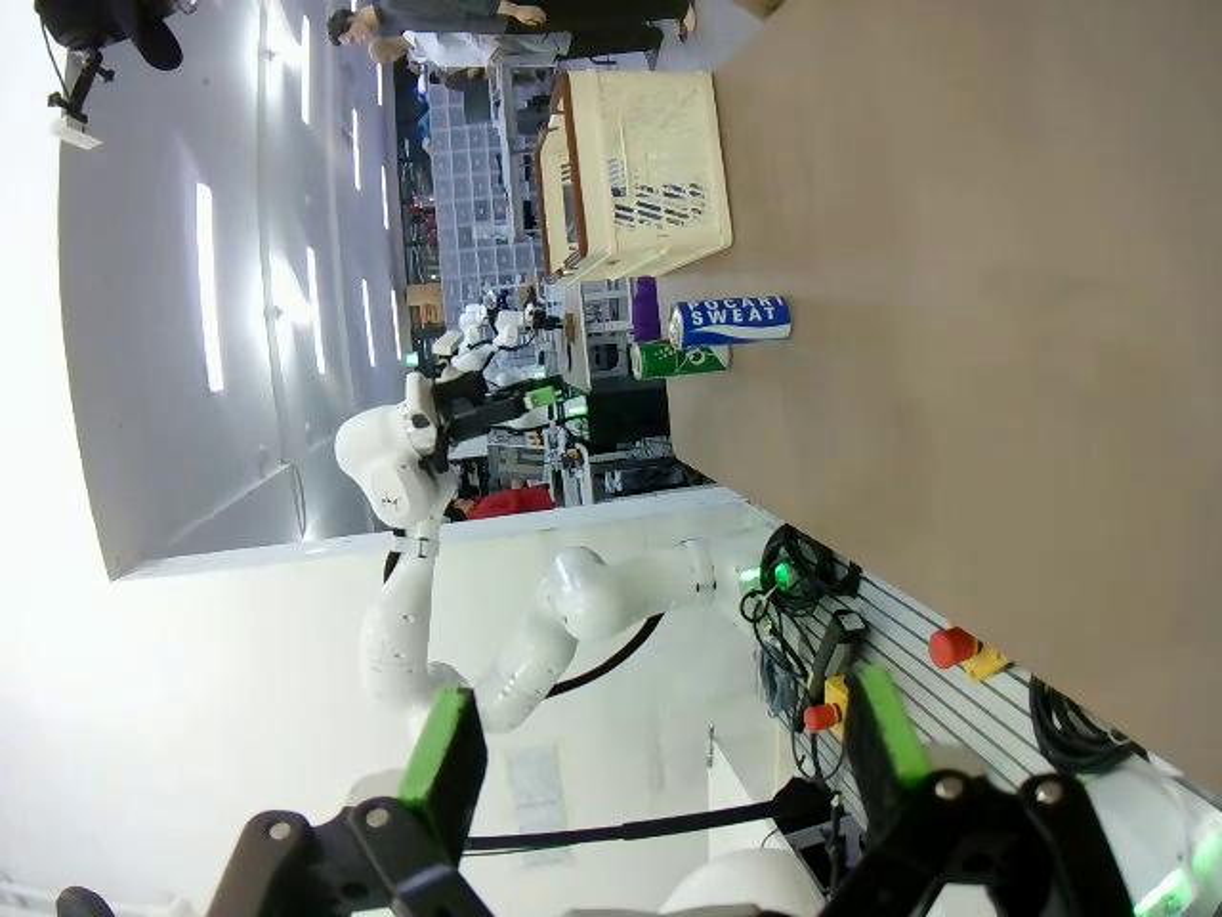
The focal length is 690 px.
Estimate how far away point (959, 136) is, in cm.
41.8
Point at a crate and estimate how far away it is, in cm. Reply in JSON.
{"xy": [631, 172], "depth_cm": 82.6}
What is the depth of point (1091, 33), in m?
0.272
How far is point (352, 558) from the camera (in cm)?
193.1
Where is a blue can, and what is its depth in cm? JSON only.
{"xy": [739, 319], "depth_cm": 72.2}
